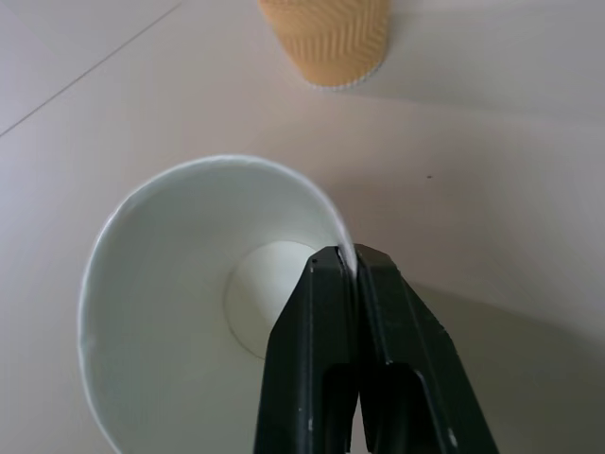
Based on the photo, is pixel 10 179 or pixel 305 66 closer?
pixel 305 66

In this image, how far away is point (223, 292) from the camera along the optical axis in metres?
0.15

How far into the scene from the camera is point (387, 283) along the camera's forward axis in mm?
72

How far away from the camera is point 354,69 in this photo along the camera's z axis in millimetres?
207

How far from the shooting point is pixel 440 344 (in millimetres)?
63

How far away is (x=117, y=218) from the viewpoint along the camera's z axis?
9.0 cm

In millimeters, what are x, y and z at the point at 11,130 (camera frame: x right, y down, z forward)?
(-265, -89, 334)

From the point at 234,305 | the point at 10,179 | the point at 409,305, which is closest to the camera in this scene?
the point at 409,305

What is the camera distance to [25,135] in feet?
1.07

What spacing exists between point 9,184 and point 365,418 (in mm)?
366

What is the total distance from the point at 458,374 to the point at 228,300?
0.360 ft

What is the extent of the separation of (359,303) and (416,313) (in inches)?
0.44

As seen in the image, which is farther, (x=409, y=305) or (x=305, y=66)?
(x=305, y=66)

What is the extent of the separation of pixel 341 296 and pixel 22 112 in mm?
395

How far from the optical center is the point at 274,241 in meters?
0.15

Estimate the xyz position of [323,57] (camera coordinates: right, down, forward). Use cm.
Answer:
(1.1, -8.9, 19.2)

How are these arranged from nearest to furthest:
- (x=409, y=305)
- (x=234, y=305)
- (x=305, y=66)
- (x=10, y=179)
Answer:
(x=409, y=305) → (x=234, y=305) → (x=305, y=66) → (x=10, y=179)

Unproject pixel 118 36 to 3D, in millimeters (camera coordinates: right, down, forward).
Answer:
(-160, -167, 319)

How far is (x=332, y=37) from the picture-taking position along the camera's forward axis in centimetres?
17.6

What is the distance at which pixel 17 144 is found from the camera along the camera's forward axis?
1.069 feet

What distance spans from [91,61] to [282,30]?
23.2cm

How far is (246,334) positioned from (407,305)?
0.10 meters

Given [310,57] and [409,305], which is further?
[310,57]
